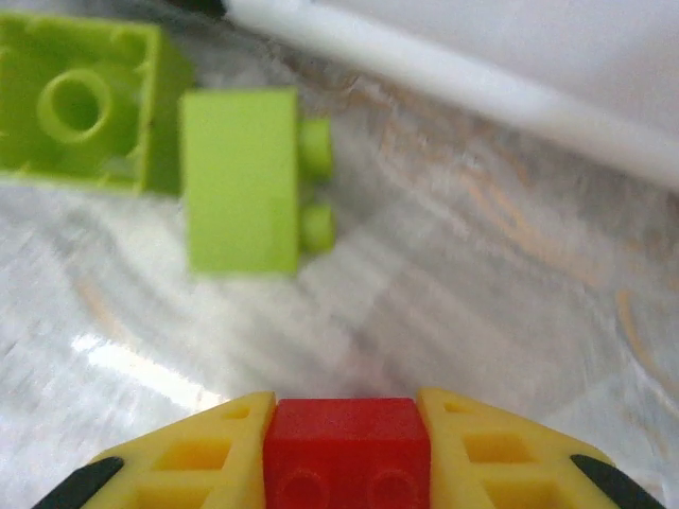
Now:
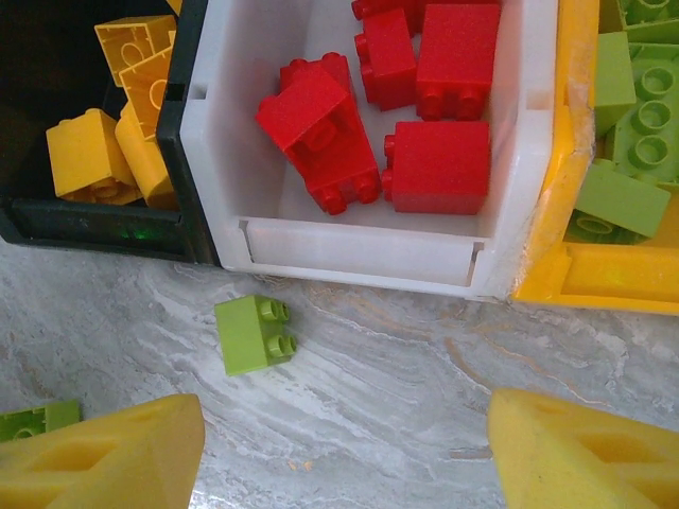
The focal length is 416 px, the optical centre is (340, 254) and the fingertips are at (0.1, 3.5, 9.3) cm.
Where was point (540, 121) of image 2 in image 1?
out of view
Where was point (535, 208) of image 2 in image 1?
out of view
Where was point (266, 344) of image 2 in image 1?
[302, 217]
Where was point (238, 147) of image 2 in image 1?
out of view
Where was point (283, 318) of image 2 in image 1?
[329, 172]
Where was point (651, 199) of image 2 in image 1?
out of view
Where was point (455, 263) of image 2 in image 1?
out of view
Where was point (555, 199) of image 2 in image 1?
out of view
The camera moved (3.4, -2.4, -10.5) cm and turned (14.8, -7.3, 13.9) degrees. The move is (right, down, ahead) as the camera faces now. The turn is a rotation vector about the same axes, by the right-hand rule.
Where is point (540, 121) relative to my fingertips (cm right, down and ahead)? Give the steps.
Same point in image 1: out of view, so can't triangulate
Estimated depth ≈ 12.1 cm
Right of the camera = (x - centre x) * depth / focal length = (540 - 340) * 12.1 / 416 = 5.8 cm
Down from the camera = (y - centre y) * depth / focal length = (121 - 254) * 12.1 / 416 = -3.9 cm
Offset = (right, down, depth) - fingertips = (5.8, -3.9, 12.1) - (0.1, 3.5, 9.3) = (5.7, -7.4, 2.8) cm
Between the fingers? no
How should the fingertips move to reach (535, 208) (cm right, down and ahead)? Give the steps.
Same point in image 1: out of view, so can't triangulate
Estimated depth ≈ 12.8 cm
Right of the camera = (x - centre x) * depth / focal length = (535 - 340) * 12.8 / 416 = 6.0 cm
Down from the camera = (y - centre y) * depth / focal length = (208 - 254) * 12.8 / 416 = -1.4 cm
Offset = (right, down, depth) - fingertips = (6.0, -1.4, 12.8) - (0.1, 3.5, 9.3) = (5.9, -4.9, 3.5) cm
Between the fingers? no
